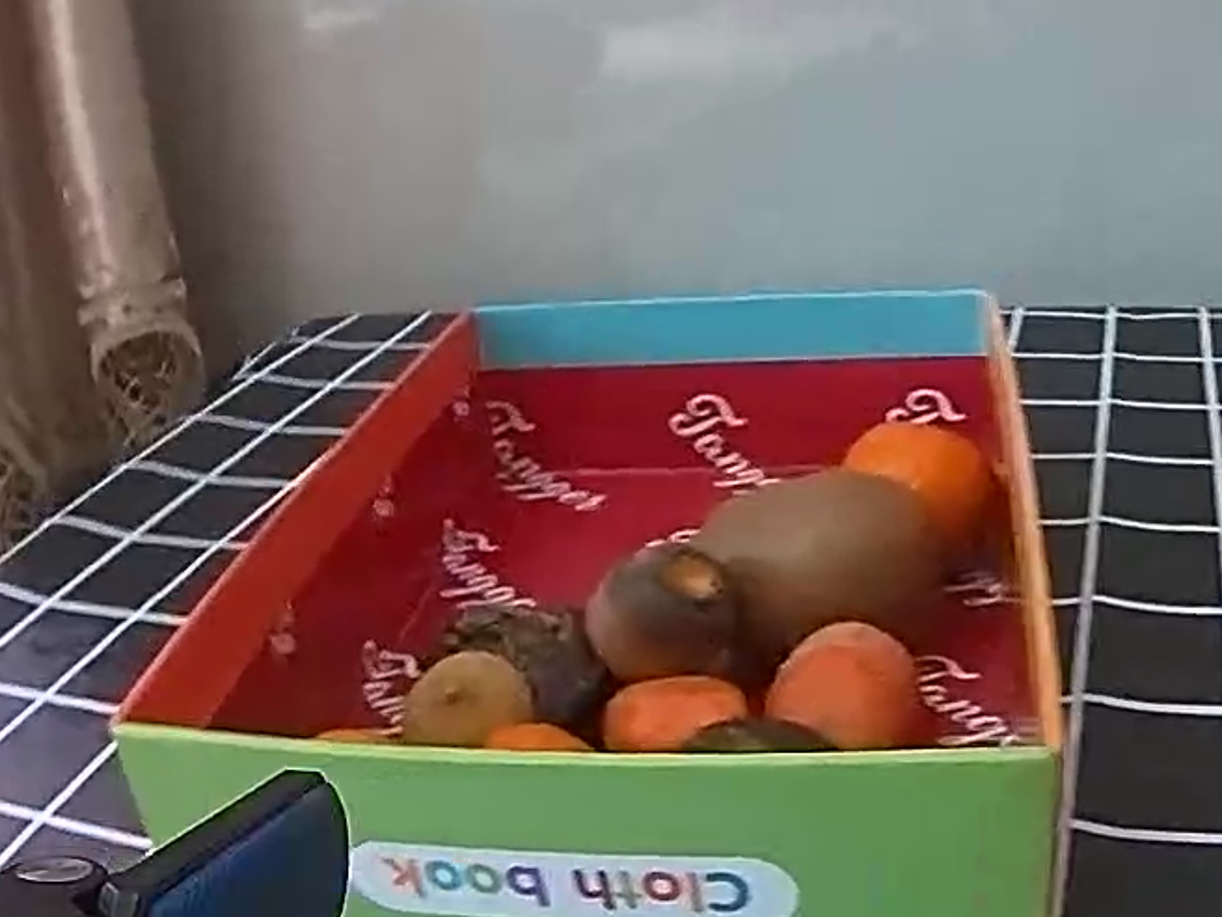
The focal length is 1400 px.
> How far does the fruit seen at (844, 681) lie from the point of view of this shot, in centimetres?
~28.5 centimetres
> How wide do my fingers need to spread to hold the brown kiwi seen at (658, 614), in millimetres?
~35 millimetres
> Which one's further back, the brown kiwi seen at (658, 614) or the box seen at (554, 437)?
the box
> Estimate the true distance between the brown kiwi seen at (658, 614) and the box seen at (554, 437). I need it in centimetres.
~16.8 centimetres
